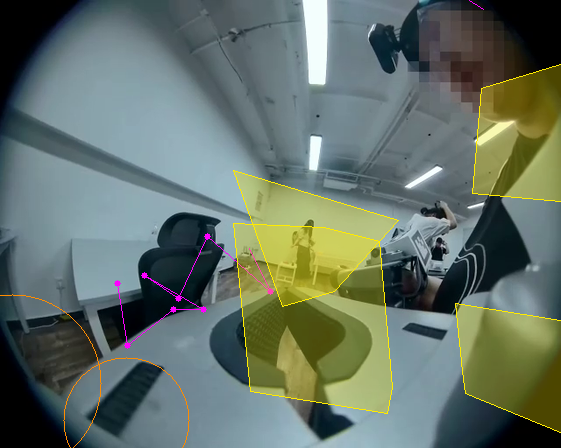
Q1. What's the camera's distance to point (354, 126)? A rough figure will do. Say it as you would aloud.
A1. Seven feet.

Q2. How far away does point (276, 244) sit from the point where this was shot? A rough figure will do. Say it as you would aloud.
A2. Thirteen feet.

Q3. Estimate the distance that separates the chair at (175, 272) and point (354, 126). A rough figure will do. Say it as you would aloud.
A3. Ten feet.

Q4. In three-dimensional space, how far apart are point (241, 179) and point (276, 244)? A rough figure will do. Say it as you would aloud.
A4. Seven feet.

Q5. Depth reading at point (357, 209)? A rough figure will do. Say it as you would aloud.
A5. Twelve feet.

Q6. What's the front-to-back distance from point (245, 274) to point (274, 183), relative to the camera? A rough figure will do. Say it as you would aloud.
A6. Five feet.

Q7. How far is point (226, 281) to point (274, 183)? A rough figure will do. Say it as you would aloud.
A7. Eleven feet.

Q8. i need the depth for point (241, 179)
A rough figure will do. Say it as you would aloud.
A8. Nine feet.

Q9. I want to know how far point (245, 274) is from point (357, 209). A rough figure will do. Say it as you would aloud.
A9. Twelve feet.

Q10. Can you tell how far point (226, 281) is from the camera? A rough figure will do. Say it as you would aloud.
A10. Eight feet.

